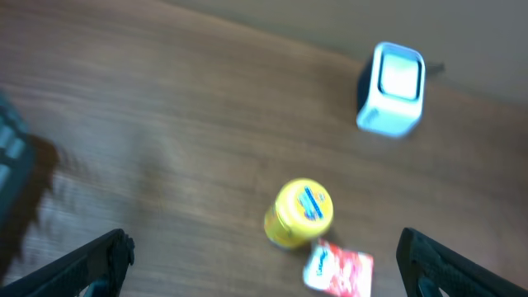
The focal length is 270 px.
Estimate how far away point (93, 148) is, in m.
0.342
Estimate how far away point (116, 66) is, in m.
0.414
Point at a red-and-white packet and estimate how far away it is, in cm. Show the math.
Pixel: (338, 268)
Edge pixels: (308, 261), (371, 281)
Apparent size = √((371 - 308)² + (281 - 261)²) = 66 px
True size ≈ 7.5 cm
Distance from the camera = focal length · true size / apparent size = 270 · 7.5 / 66 = 30.7 cm
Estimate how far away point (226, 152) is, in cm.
37.8
